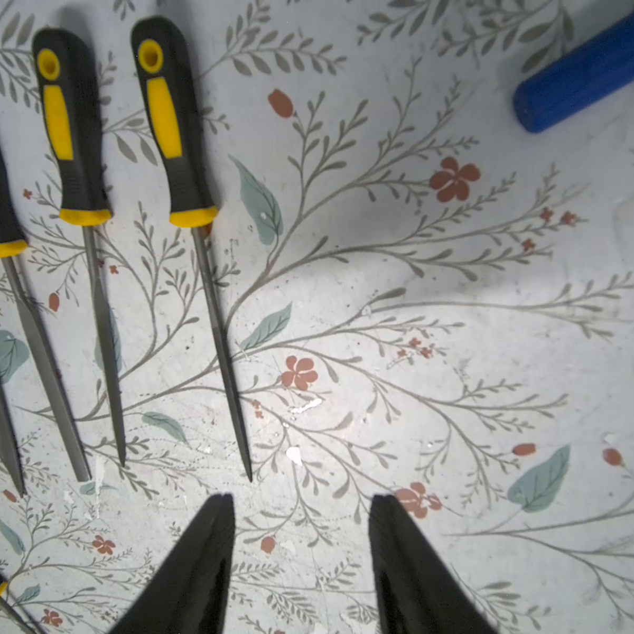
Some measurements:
Find how much the blue tube near (604, 65) is above or below the end effector axis, per the wrist camera. Tell me briefly.

Should be 10.0 cm up.

how far left-right is the blue tube near (604, 65) relative to the hand
Tell me briefly.

About 7.9 cm right.

How far must the jaws travel forward to reach the level of the blue tube near (604, 65)? Tell me briefly.

5.0 cm ahead.

